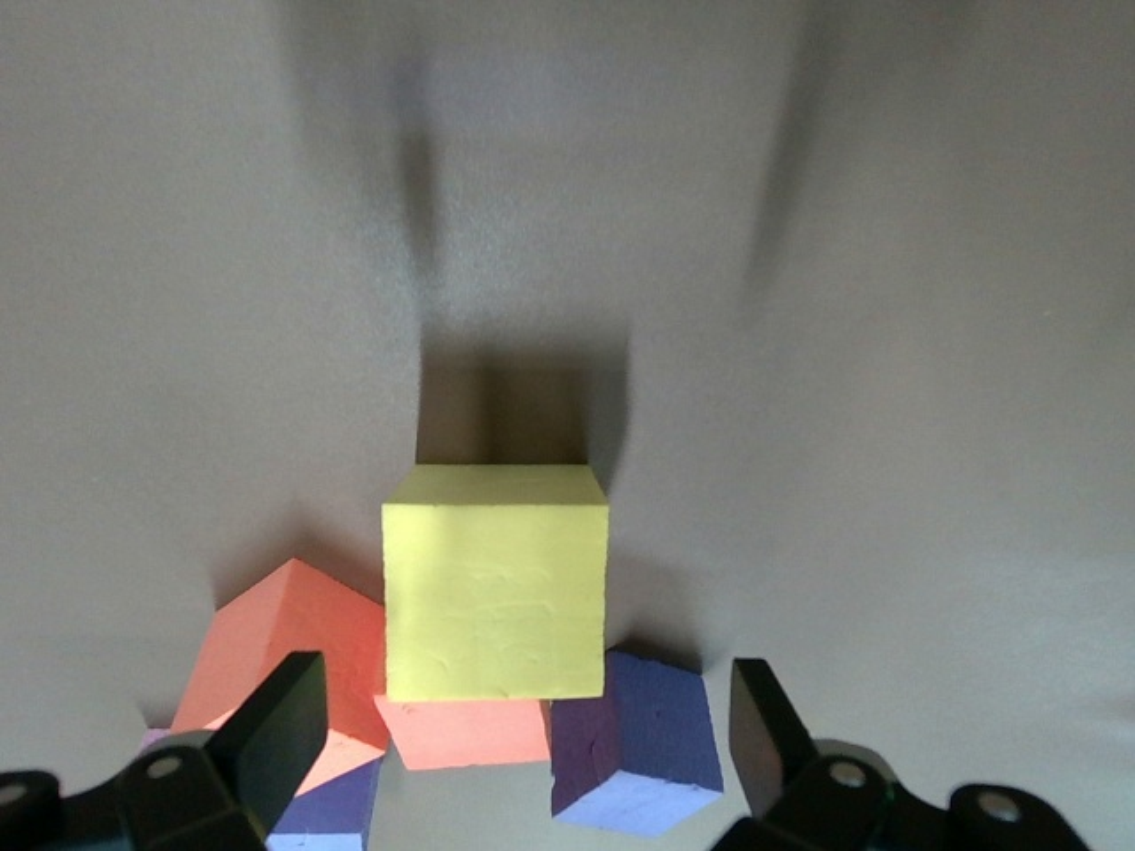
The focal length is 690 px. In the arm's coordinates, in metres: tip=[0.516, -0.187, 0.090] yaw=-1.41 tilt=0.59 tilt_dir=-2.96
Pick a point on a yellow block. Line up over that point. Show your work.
Yellow block: at (493, 550)
Spot straight below the gripper: (533, 562)
Offset right in the image ≈ -0.011 m
Offset up in the image ≈ 0.004 m
Image right, in the arm's axes = (cos(yaw), sin(yaw)) = (cos(-1.41), sin(-1.41)) = (0.160, -0.987)
Image up, in the arm's axes = (-sin(yaw), cos(yaw)) = (0.987, 0.160)
Move = offset right · image right + offset up · image up = -0.011 · (0.160, -0.987) + 0.004 · (0.987, 0.160) = (0.002, 0.011) m
New position = tip + move = (0.516, -0.187) + (0.002, 0.011) = (0.518, -0.176) m
Distance to move = √(0.002² + 0.011²) = 0.011 m
Already lined up (within 0.02 m)? 0.011 < 0.02, so yes
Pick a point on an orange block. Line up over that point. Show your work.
Orange block: at (438, 734)
Spot straight below the gripper: (533, 562)
Offset right in the image ≈ -0.041 m
Offset up in the image ≈ -0.103 m
Image right, in the arm's axes = (cos(yaw), sin(yaw)) = (cos(-1.41), sin(-1.41)) = (0.160, -0.987)
Image up, in the arm's axes = (-sin(yaw), cos(yaw)) = (0.987, 0.160)
Move = offset right · image right + offset up · image up = -0.041 · (0.160, -0.987) + (-0.103) · (0.987, 0.160) = (-0.108, 0.024) m
New position = tip + move = (0.516, -0.187) + (-0.108, 0.024) = (0.408, -0.163) m
Distance to move = √((-0.108)² + 0.024²) = 0.111 m
Already lined up (within 0.02 m)? 0.111 ≥ 0.02, so no
